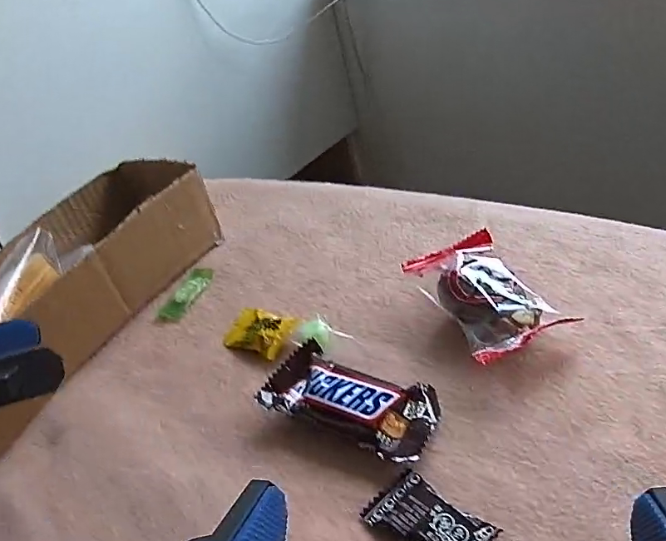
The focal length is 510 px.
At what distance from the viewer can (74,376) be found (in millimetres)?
312

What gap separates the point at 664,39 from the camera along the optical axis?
507 mm

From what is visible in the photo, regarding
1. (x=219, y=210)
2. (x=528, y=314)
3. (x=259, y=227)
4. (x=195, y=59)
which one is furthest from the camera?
(x=195, y=59)

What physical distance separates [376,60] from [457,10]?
173 millimetres

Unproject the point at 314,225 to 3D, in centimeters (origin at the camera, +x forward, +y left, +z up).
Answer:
(37.1, 1.4, 3.3)

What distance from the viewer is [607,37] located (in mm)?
555

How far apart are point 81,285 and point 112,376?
0.203 feet

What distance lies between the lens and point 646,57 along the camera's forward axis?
1.758 feet

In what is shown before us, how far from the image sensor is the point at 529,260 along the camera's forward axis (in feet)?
0.91

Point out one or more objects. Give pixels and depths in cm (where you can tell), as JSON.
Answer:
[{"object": "red-ended clear pouch", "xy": [490, 302]}, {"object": "black square packet", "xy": [440, 532], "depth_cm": 15.7}]

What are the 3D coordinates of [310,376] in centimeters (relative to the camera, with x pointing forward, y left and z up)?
(22.6, 1.1, -4.6)

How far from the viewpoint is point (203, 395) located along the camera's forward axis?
10.30 inches

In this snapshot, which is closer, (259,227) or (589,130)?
(259,227)

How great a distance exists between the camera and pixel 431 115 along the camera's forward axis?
2.626ft

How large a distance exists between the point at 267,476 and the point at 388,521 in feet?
0.20

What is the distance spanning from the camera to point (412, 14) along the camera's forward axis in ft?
2.34

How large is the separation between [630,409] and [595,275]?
92 millimetres

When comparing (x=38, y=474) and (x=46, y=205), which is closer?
(x=38, y=474)
